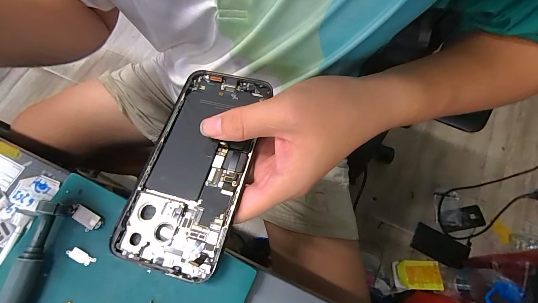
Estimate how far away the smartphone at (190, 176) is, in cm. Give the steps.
Edges: (227, 74), (157, 270)
Real size across the view ≈ 16.0 cm
Size in pixels = √((227 - 157)² + (270 - 74)²) = 208 px
Focal length ≈ 260 px
Depth = focal length × real size / size in pixels = 260 × 16.0 / 208 = 20.0 cm
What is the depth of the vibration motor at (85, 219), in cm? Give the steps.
Edges: (72, 205), (102, 224)
Real size across the view ≈ 2.6 cm
Size in pixels = √((102 - 72)² + (224 - 205)²) = 36 px
Depth = focal length × real size / size in pixels = 260 × 2.6 / 36 = 18.8 cm
